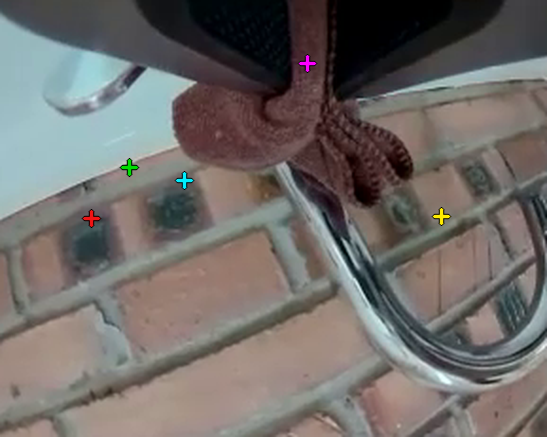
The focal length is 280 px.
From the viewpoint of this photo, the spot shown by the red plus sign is 19 centimetres away.
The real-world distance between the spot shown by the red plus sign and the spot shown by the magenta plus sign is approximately 19 centimetres.
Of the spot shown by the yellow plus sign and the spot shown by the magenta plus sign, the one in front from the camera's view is the spot shown by the magenta plus sign.
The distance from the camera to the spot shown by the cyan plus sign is 21 centimetres.
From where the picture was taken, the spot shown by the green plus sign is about 21 centimetres away.
